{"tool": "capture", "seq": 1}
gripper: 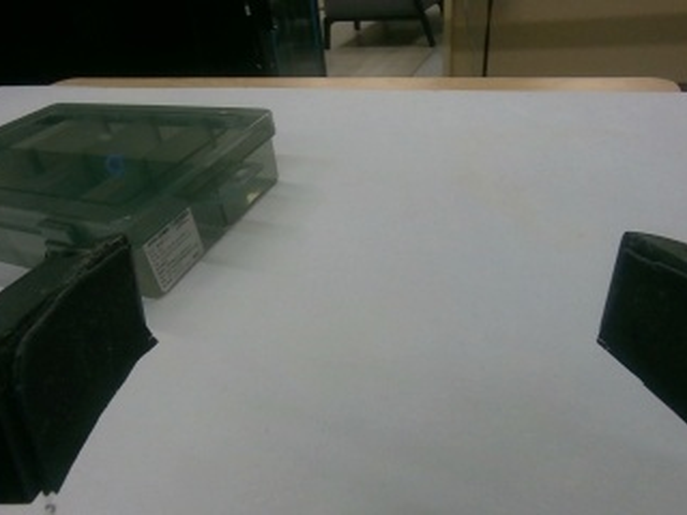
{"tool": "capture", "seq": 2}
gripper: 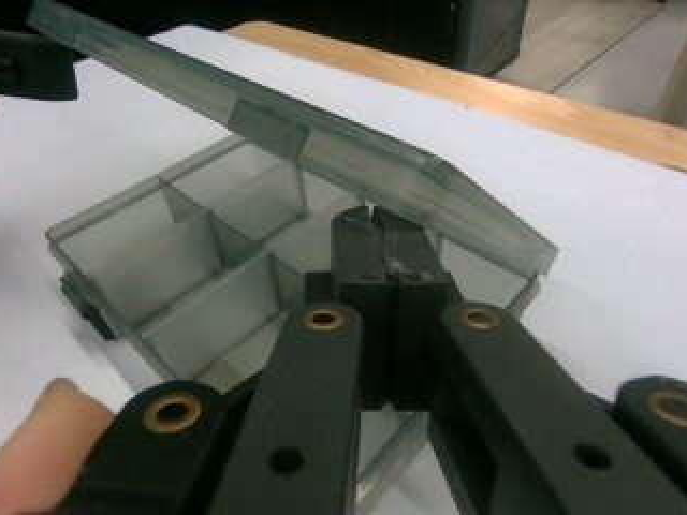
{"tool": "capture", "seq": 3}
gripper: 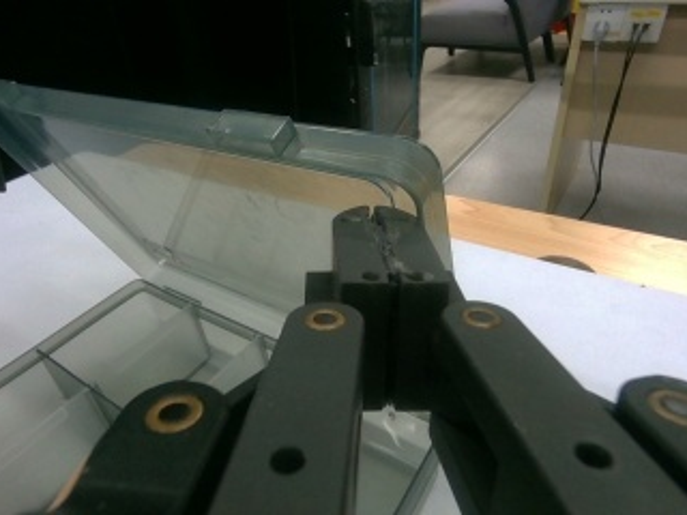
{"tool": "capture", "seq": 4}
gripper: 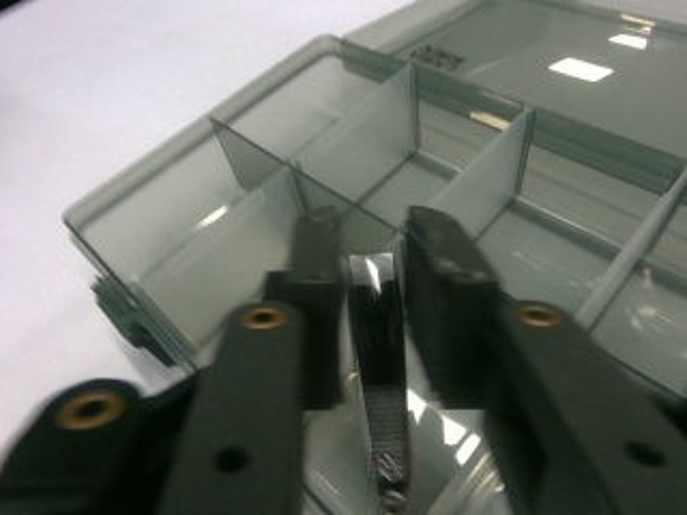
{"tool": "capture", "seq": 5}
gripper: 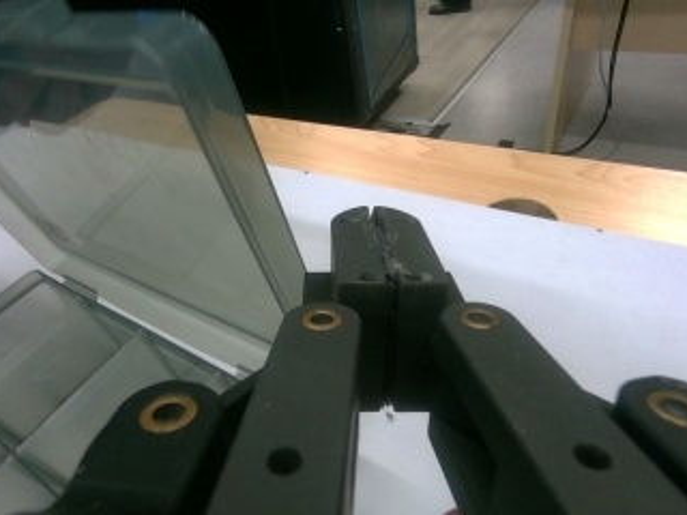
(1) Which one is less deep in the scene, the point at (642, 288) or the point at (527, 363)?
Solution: The closer one is the point at (527, 363).
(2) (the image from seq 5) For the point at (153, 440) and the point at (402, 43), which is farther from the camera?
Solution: The point at (402, 43) lies farther out.
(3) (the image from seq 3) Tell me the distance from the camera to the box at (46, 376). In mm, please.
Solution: Its depth is about 238 mm.
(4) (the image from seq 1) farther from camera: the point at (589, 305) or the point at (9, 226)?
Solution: The point at (9, 226) is further.
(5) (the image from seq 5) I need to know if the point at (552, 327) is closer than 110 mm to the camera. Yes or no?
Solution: no
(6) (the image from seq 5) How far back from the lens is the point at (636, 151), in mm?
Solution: Maybe 1456 mm.
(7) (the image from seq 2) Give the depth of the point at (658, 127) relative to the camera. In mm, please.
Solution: It's 380 mm away.
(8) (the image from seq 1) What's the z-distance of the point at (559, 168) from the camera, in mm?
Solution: 282 mm or so.
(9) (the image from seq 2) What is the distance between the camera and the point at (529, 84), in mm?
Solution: The depth is 1918 mm.
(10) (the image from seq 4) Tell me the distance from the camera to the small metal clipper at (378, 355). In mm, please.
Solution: Its depth is about 92 mm.
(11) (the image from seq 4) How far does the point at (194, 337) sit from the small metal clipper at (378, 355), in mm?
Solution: Close to 90 mm.
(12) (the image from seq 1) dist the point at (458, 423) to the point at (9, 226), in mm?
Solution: My estimate is 229 mm.
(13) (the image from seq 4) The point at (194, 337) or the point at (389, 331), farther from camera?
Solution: I think the point at (194, 337).
